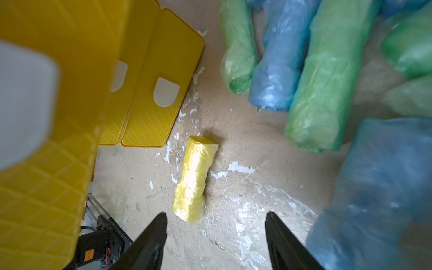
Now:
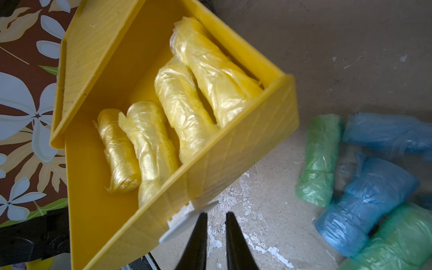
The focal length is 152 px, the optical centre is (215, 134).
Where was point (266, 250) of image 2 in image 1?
[227, 170]
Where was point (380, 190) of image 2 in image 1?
[285, 9]
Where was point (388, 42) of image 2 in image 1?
out of view
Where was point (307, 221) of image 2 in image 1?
[252, 112]
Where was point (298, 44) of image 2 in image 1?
out of view
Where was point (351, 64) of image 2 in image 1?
out of view
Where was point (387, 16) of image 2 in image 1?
out of view
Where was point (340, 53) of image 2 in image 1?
out of view
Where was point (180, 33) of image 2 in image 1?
out of view
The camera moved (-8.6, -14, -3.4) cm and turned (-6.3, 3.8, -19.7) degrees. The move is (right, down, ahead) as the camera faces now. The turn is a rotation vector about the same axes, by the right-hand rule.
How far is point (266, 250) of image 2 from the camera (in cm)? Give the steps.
Same point in image 1: (227, 170)
Lens distortion: small, but non-square pixels can throw off triangulation
Estimated depth ~ 22.7 cm
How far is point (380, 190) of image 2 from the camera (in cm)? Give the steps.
Same point in image 1: (285, 9)
Lens distortion: small, but non-square pixels can throw off triangulation
Estimated depth ~ 15.4 cm
